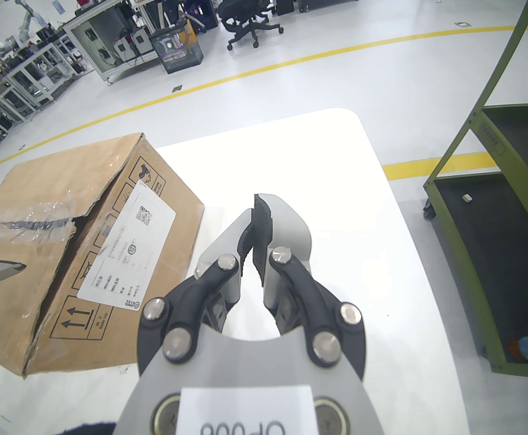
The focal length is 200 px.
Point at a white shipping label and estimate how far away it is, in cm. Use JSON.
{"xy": [127, 255], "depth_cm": 21.2}
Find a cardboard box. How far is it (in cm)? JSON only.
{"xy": [50, 214], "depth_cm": 19.4}
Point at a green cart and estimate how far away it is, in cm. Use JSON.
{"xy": [458, 263], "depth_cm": 60.2}
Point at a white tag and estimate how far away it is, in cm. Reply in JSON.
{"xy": [243, 412], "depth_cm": 4.6}
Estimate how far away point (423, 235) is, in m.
0.783
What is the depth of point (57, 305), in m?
0.149
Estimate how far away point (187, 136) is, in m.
1.599
